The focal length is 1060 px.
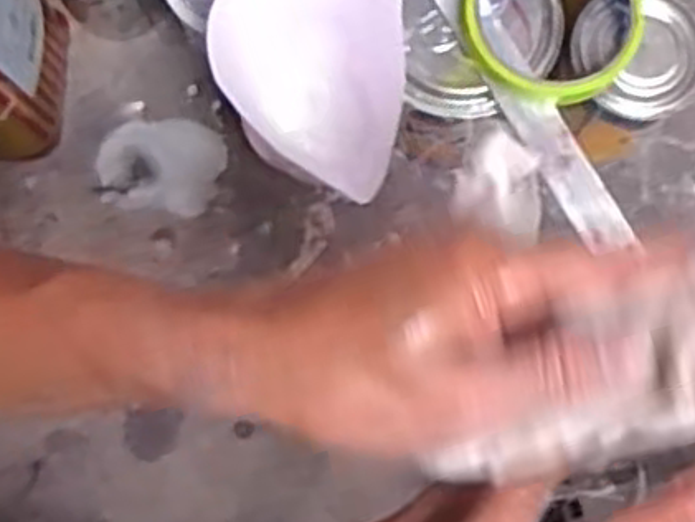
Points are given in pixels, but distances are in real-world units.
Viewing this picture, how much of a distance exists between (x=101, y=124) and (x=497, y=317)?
45.3 cm

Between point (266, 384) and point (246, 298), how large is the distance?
0.03 meters

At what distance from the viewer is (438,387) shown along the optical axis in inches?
12.21

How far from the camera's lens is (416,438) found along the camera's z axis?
0.33 meters

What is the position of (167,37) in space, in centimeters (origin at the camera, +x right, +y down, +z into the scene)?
(-12.3, -15.3, 71.9)

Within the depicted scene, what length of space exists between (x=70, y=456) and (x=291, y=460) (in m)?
0.14

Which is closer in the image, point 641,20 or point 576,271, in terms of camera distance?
point 576,271

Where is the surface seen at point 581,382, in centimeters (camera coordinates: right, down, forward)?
(7.2, 3.7, 32.5)

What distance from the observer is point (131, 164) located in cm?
70.0

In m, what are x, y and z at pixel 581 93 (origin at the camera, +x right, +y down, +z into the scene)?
(0.120, -0.086, 0.537)

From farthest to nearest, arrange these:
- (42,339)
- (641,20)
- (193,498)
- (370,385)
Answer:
(193,498) → (641,20) → (42,339) → (370,385)

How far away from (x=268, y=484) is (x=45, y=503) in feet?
0.45

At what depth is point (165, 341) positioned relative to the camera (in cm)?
32.7

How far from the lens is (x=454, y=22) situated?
553 millimetres

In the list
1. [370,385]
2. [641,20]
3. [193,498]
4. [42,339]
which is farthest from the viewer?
[193,498]

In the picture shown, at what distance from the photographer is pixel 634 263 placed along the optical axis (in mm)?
318

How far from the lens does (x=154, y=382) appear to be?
1.075 ft

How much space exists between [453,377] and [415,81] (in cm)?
27.6

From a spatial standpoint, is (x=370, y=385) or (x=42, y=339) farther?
(x=42, y=339)

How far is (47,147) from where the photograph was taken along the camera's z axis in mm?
700

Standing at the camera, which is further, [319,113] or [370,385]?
[319,113]

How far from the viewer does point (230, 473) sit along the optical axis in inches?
26.27

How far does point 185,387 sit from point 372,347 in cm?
5.9
